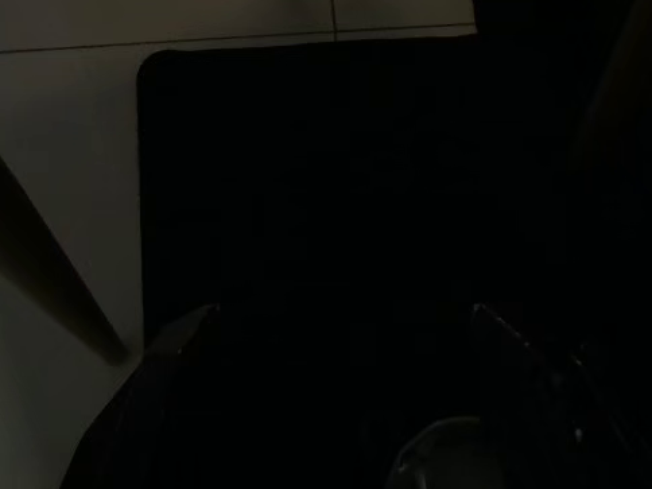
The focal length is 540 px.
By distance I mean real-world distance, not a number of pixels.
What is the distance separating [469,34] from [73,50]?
54.9 cm

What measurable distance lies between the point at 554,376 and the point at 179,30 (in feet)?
2.550

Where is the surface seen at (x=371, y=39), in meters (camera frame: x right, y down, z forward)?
(0.063, -0.286, 0.763)

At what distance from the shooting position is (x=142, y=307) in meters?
0.654

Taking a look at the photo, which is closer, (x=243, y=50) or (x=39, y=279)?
(x=39, y=279)

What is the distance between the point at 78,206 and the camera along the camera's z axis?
0.677 m

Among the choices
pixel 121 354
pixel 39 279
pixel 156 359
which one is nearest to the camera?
pixel 156 359

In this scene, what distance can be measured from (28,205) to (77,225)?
0.298 metres

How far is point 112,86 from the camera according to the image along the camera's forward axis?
2.361 feet

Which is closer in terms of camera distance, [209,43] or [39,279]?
[39,279]

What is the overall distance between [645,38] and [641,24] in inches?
0.52

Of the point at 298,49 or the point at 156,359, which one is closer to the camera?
the point at 156,359

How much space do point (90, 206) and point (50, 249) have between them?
10.67 inches

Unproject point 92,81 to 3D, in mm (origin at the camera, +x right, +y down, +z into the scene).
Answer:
(-315, -220, 719)

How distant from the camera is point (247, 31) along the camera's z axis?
0.754m

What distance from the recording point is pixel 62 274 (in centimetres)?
45.1

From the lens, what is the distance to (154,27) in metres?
0.744

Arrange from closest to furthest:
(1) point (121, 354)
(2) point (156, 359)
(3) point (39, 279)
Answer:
(2) point (156, 359) → (3) point (39, 279) → (1) point (121, 354)

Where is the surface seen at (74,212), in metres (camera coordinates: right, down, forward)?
(-0.319, -0.041, 0.674)

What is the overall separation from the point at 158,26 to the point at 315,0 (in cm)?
22.4

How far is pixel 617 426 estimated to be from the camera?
6.8 cm

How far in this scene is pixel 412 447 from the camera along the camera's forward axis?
24.59 inches

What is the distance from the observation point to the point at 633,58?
1.579 feet
